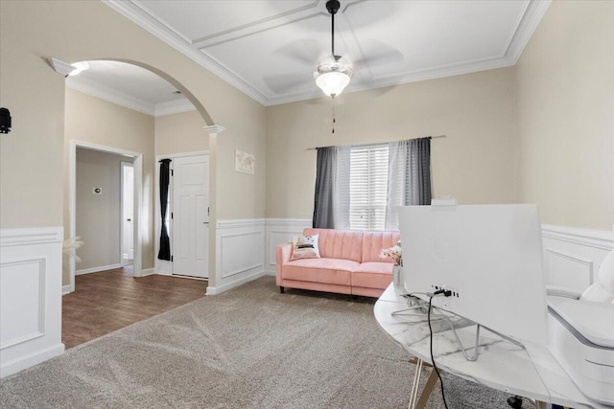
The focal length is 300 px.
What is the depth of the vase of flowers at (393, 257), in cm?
172.3
